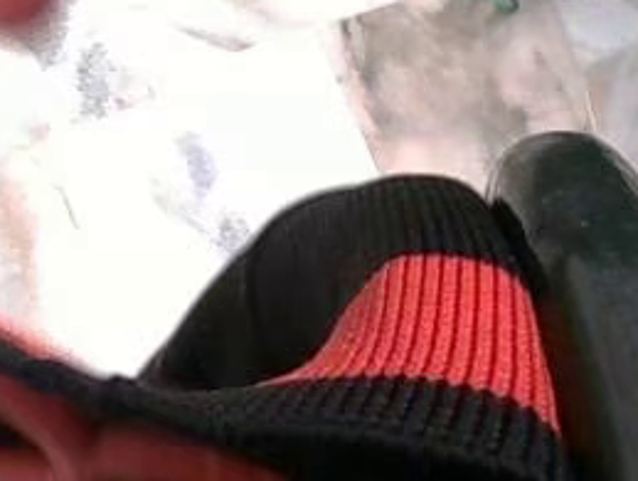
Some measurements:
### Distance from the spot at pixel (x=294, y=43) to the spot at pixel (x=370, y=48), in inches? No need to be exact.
4 inches

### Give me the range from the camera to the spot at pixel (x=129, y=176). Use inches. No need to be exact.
39 inches

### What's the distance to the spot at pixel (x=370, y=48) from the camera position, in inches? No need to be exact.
46 inches

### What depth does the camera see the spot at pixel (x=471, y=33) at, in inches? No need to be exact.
48 inches

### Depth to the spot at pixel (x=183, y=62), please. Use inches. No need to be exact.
43 inches

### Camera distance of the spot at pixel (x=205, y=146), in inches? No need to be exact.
41 inches

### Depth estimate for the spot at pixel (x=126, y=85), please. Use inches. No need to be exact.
41 inches

